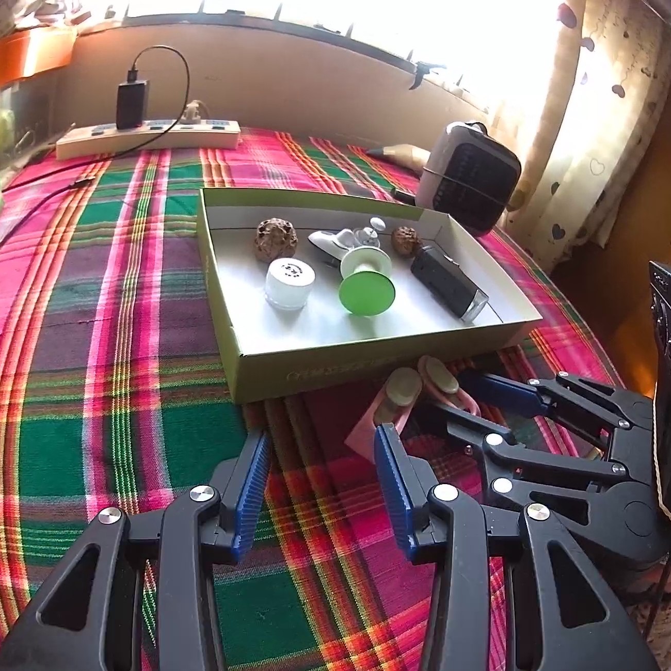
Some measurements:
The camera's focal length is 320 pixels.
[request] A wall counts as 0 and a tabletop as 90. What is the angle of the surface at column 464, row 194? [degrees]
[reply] 2°
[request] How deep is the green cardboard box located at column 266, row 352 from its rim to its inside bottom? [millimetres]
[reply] 36 mm
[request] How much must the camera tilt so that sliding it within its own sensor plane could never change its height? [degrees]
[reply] 45°
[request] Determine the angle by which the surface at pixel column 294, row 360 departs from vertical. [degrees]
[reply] 1°
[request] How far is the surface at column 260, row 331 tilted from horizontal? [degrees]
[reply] 0°
